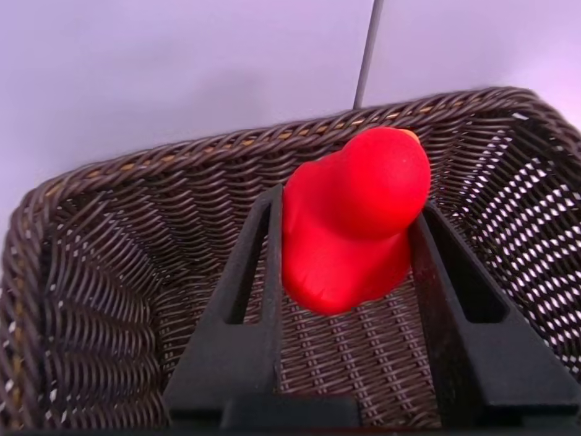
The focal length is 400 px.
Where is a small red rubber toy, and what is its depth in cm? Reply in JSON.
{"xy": [356, 192], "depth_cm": 8.8}
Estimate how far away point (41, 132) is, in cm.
18.5
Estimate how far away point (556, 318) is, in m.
0.242
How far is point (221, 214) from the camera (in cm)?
23.8
